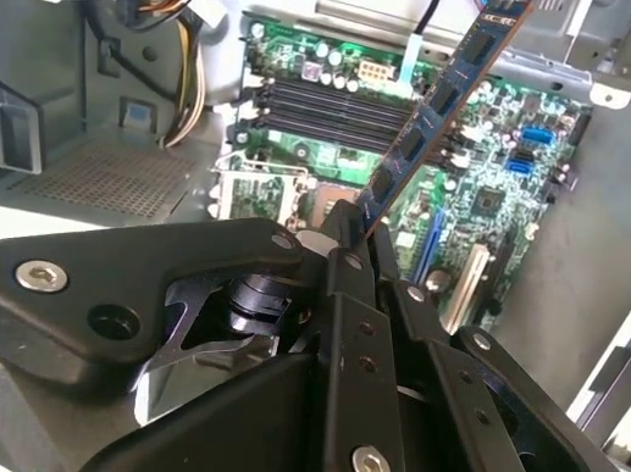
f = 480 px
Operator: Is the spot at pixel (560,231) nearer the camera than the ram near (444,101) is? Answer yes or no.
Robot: no
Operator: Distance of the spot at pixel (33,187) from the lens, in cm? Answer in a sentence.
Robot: From the viewpoint of this photo, the spot at pixel (33,187) is 24.8 cm away.
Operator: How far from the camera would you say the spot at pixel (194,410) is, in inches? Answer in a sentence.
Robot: From the viewpoint of this photo, the spot at pixel (194,410) is 2.7 in away.
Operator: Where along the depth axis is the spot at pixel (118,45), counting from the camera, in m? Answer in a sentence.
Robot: The spot at pixel (118,45) lies at roughly 0.336 m from the camera.
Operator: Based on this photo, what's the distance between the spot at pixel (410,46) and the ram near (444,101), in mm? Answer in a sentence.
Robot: In the real scene, the spot at pixel (410,46) and the ram near (444,101) are separated by 186 mm, point to point.
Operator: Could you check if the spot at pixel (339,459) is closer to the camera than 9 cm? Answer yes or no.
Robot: yes
